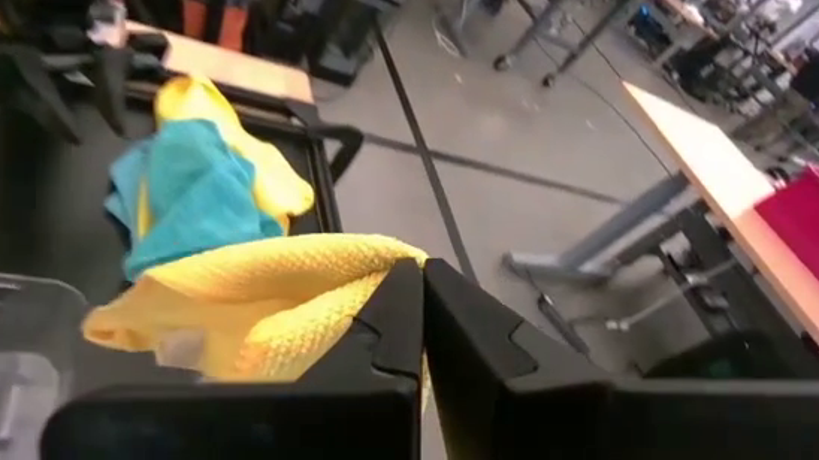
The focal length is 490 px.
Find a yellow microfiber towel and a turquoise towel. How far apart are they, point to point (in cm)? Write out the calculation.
Yellow microfiber towel: pixel (189, 99), depth ≈ 60.9 cm
Turquoise towel: pixel (209, 218), depth ≈ 49.0 cm
Difference in the image plane ≈ 15.9 cm
Depth difference = 60.9 − 49.0 = 11.9 cm
Straight-line distance = √(difference in the image plane² + depth difference²) = √(15.9² + 11.9²) = 19.9 cm
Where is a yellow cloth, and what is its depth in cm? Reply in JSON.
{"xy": [259, 300], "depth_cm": 12.5}
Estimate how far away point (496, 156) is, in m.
3.223
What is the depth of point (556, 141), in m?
3.888
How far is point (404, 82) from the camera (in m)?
3.221
